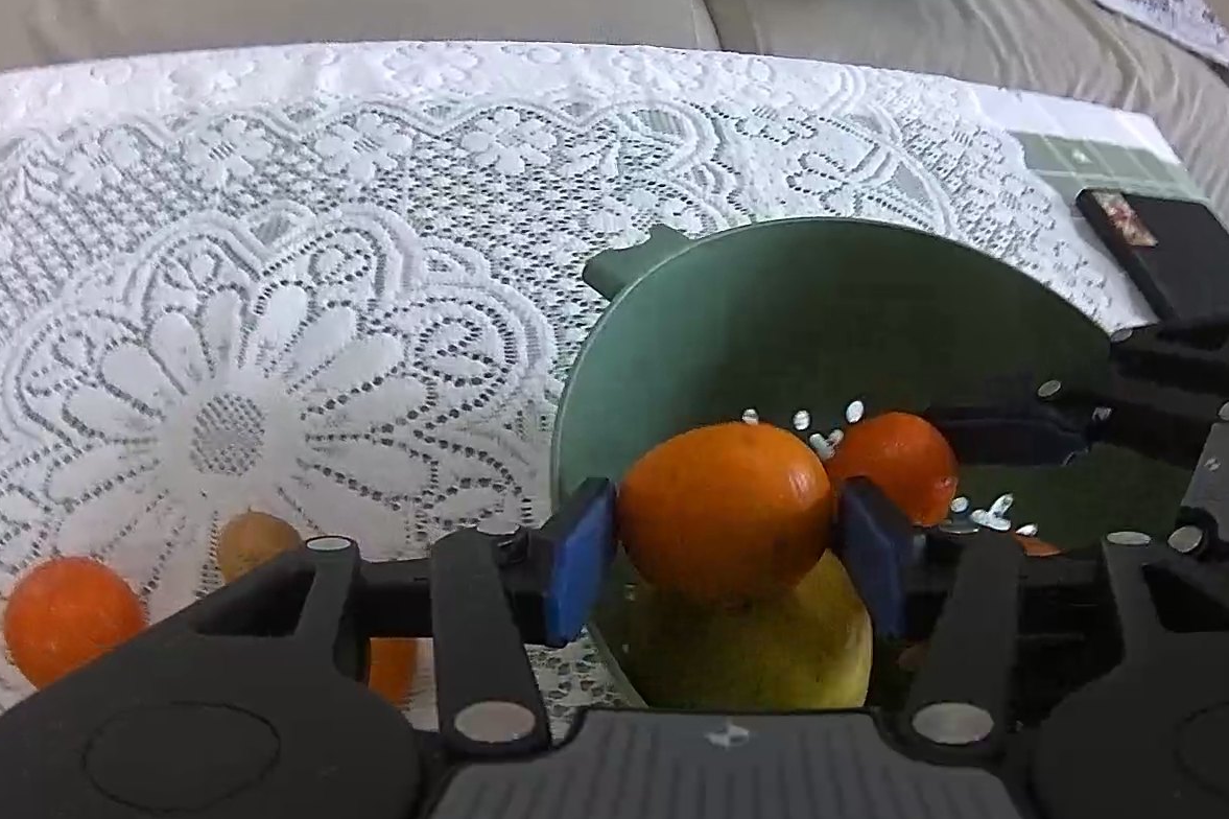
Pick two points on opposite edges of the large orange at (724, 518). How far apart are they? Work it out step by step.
True span: about 3.5 cm
Opposite edges: (724, 424), (724, 603)
Span in the image = 603 - 424 = 179 px
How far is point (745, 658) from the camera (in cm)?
16.1
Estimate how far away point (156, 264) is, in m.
0.268
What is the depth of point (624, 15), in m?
0.529
